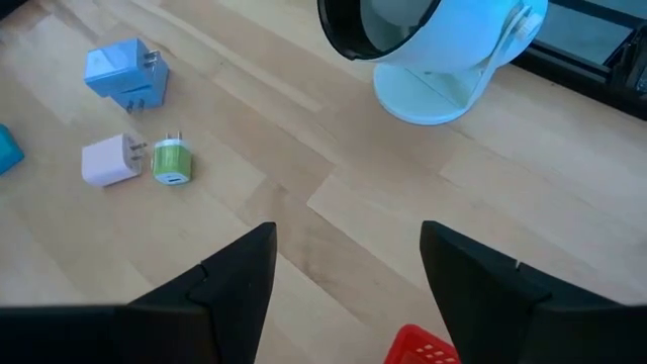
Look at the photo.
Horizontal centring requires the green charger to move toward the right.
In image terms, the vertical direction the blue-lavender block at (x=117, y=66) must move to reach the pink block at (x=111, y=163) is down.
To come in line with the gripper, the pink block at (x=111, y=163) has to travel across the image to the right.
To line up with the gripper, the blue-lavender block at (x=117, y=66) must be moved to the right in this image.
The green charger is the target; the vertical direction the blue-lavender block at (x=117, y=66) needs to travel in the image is down.
